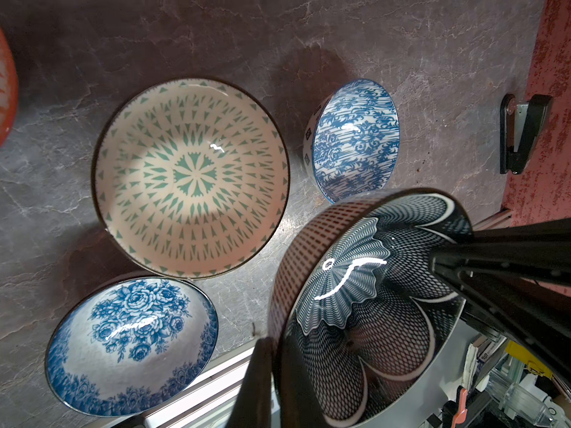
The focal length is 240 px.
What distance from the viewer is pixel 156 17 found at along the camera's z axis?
0.18 metres

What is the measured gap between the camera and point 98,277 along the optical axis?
207mm

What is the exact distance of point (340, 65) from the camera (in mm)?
277

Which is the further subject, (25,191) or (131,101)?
(25,191)

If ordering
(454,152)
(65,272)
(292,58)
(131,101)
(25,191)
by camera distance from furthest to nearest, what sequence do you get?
(454,152) > (292,58) > (65,272) > (25,191) > (131,101)

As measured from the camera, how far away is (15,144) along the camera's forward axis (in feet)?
0.53

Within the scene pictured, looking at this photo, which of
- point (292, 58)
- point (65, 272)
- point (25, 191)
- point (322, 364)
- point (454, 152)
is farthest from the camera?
point (454, 152)

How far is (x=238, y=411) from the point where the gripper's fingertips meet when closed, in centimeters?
3.5

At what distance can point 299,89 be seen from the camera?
0.26 meters

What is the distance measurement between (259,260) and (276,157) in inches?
5.80

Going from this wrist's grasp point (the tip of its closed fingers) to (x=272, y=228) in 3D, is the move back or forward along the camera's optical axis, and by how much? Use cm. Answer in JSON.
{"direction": "forward", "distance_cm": 8.1}

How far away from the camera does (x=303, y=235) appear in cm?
9.9

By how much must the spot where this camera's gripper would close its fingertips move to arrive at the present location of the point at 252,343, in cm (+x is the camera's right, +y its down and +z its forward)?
(-3.9, 10.9, 21.8)

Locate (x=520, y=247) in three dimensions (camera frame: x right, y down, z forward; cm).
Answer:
(10.1, 1.3, 10.8)

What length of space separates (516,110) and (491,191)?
0.15 metres

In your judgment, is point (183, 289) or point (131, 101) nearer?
point (131, 101)

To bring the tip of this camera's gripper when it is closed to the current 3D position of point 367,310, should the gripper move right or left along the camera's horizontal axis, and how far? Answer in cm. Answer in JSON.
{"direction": "right", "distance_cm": 5.7}

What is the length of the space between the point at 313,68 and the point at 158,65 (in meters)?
0.15

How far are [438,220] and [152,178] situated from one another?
18.0 centimetres

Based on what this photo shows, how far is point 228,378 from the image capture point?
1.003 feet

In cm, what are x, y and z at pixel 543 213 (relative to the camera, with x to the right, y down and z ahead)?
(57.9, -0.1, 56.5)

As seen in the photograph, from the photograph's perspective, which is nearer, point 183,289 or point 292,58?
point 183,289

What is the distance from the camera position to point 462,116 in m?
0.42

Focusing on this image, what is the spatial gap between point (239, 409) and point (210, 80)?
13.4 centimetres

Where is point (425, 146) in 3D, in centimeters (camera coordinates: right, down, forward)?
(22.1, -10.1, 39.0)

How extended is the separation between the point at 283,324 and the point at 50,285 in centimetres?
22.3

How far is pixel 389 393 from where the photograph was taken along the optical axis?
0.14 m
